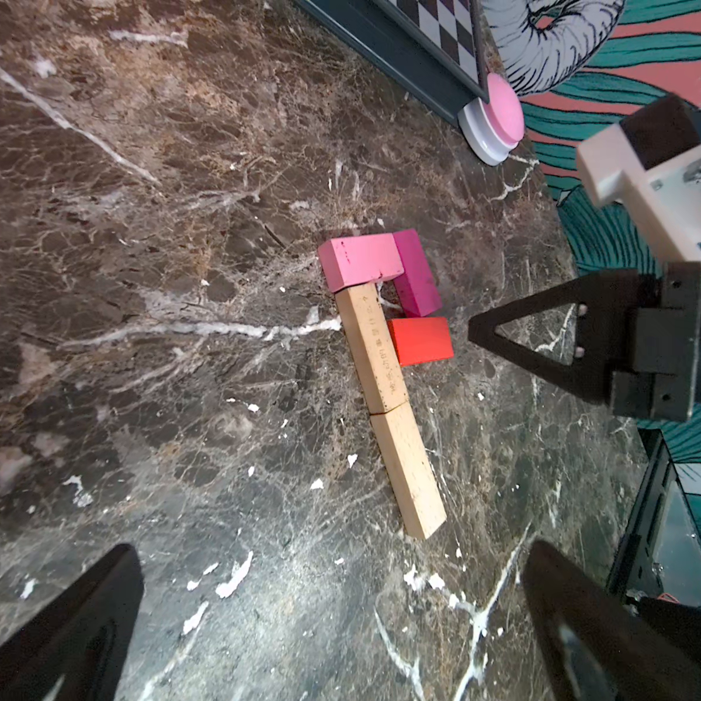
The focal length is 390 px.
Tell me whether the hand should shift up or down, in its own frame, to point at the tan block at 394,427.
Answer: Down
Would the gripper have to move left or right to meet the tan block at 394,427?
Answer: Right
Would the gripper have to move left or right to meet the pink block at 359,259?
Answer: Right
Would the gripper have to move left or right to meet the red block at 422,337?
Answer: Right
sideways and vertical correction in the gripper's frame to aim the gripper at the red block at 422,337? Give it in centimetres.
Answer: Right by 6.5 centimetres, then down by 3.3 centimetres
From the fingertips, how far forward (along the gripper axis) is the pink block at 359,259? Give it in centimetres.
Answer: Approximately 18.6 centimetres
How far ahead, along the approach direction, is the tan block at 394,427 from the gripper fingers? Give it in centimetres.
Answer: Approximately 13.1 centimetres
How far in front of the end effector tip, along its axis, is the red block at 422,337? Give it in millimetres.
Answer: Approximately 181 millimetres
